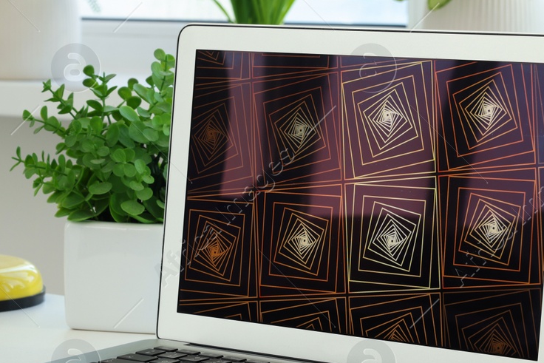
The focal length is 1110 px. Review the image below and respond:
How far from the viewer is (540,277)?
83 centimetres

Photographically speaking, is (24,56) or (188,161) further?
(24,56)

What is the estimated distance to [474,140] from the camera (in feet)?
2.88

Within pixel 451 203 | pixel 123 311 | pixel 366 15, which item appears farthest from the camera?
pixel 366 15

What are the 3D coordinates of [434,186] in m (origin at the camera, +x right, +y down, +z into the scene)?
(0.13, 0.00, 0.89)

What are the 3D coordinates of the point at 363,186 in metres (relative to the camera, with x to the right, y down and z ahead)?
(0.08, 0.00, 0.92)

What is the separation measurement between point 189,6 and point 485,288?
144 cm

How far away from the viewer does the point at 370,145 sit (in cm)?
93

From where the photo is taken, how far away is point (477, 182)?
0.87m

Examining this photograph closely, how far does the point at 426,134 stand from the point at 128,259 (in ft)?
1.10

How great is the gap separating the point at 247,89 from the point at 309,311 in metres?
0.21

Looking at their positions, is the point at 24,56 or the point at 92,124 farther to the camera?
the point at 24,56

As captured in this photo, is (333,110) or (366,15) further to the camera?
(366,15)

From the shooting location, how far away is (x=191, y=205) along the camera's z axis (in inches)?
39.0

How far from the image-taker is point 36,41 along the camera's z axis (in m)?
2.00

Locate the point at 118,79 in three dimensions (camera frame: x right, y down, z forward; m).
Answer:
(-0.29, -0.20, 2.12)

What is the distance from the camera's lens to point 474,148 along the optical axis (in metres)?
0.88

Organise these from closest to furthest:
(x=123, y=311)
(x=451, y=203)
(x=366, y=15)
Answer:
(x=451, y=203)
(x=123, y=311)
(x=366, y=15)

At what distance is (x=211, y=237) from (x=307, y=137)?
124mm

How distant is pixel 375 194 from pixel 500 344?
0.16 m

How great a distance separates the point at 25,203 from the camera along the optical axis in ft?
7.21

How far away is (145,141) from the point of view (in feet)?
3.56

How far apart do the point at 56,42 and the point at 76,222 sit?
1001mm
